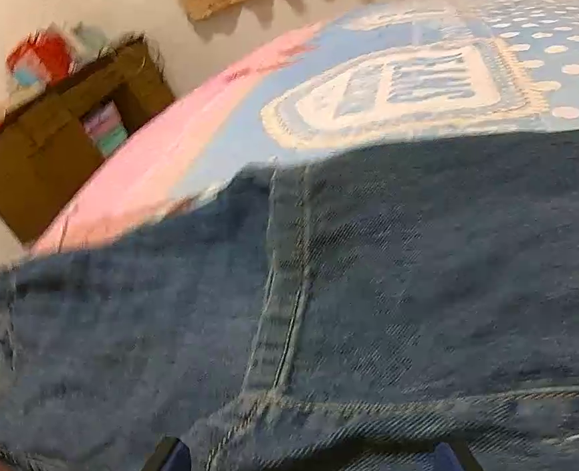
Comparing the point at (374,437) and the point at (67,146), the more distant object is the point at (67,146).
Comparing the point at (130,245) and the point at (83,24), the more distant object is the point at (83,24).
Comparing the point at (552,120) and the point at (467,349), the more distant object is the point at (552,120).
The straight-line distance between the point at (130,245) and the point at (374,437) is 10 in.
